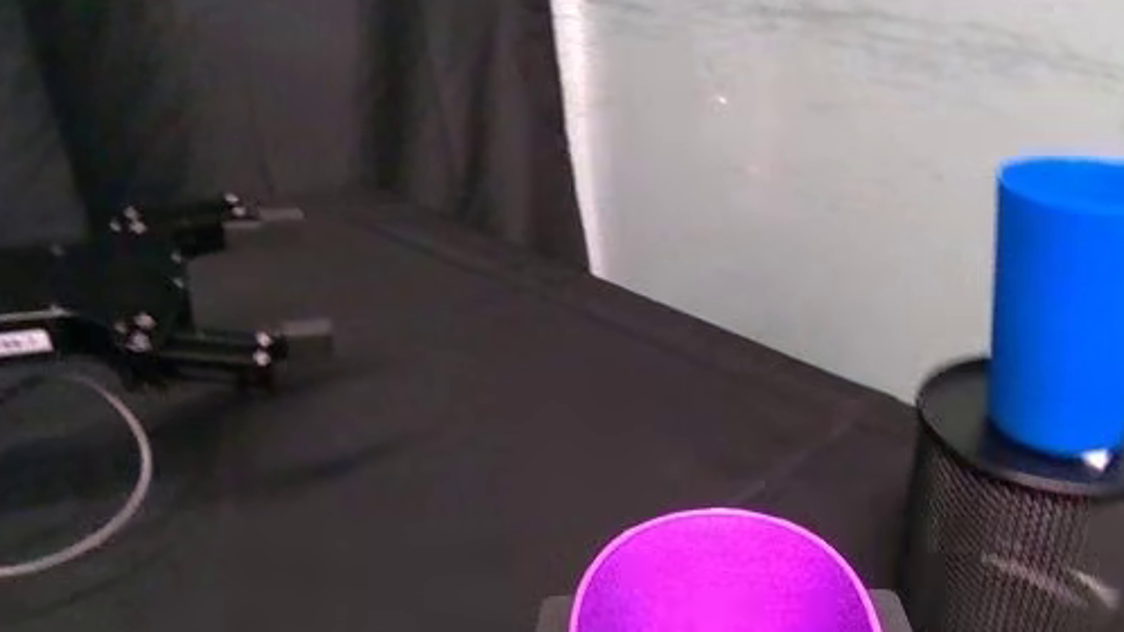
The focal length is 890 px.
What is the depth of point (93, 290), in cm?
34.3
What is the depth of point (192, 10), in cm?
76.9
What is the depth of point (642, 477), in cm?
43.1
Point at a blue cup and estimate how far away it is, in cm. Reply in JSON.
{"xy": [1100, 235], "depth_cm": 23.9}
